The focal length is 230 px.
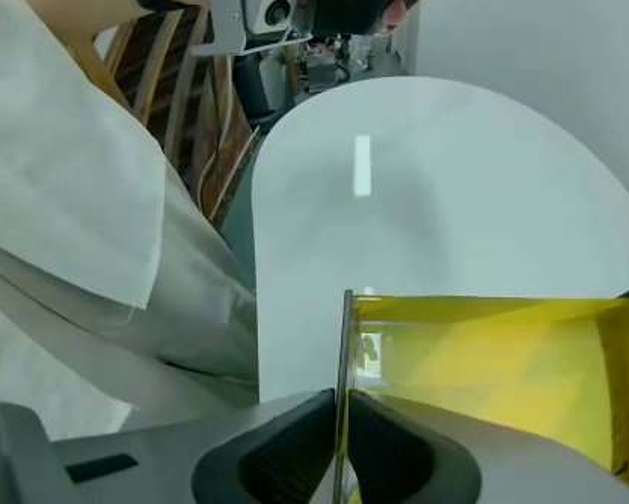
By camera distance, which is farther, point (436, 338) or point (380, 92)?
point (380, 92)

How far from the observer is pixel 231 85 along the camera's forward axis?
132.6 cm

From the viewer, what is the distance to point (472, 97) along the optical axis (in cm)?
31.1

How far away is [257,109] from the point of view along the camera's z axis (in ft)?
5.23

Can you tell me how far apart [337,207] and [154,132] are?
1.08 m

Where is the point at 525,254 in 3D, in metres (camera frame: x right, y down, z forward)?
(0.190, -0.004, 0.157)

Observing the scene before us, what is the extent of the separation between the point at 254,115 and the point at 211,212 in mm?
913

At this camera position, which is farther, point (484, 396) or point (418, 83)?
point (418, 83)

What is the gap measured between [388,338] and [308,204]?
5.86 inches

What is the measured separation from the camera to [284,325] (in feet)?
0.55

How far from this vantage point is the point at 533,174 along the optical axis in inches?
8.03

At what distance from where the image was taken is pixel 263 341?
163 millimetres

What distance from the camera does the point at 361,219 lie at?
0.21 m

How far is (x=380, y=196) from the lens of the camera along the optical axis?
21.8 centimetres

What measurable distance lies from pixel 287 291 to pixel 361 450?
0.408 feet

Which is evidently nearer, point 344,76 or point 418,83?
point 418,83

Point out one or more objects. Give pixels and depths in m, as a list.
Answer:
- yellow drawer (512, 370): 0.113 m

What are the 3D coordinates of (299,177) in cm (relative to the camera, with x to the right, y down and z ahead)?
(-1.8, -8.3, 25.3)
